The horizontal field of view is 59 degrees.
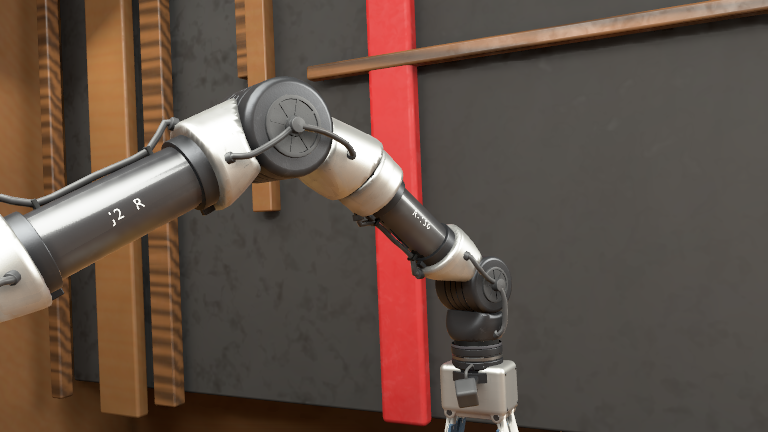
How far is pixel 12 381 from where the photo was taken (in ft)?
7.323

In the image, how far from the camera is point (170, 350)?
2135 millimetres

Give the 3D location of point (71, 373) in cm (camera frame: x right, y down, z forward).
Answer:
(-103.3, 52.1, 225.3)

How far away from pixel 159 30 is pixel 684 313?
1.706 metres

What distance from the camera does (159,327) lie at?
2155mm

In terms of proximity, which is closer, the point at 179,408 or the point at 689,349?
the point at 689,349

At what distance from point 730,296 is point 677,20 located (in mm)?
608

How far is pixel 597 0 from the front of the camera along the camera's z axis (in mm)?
1594

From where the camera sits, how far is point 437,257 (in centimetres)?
79.2

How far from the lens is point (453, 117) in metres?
1.762

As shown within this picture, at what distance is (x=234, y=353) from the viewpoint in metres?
2.102

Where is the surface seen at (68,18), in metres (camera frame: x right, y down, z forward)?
(-1.120, -0.701, 2.419)

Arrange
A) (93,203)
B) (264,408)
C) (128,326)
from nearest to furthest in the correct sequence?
(93,203)
(128,326)
(264,408)

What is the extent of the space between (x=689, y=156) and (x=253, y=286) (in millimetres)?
1256

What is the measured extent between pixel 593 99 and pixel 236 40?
1.051 meters

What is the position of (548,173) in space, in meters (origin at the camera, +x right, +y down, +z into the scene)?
(0.399, -0.103, 1.653)

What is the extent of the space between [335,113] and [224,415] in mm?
1218

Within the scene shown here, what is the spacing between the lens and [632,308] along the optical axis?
5.150 ft

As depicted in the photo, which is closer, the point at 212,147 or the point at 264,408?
the point at 212,147

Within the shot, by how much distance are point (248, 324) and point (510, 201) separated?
0.899 meters

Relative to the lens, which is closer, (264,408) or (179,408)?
(264,408)

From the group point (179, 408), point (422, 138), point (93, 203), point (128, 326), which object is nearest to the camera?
point (93, 203)

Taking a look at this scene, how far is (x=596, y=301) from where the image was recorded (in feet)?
5.270
